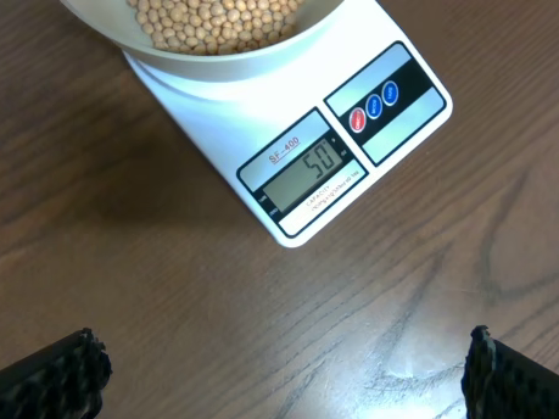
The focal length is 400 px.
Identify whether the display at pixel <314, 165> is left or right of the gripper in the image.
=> Right
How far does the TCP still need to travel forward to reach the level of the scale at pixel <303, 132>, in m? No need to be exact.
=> Approx. 0.18 m
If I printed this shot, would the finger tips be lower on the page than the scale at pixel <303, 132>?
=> Yes
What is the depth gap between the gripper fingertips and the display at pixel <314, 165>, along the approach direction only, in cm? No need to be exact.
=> Approx. 17 cm
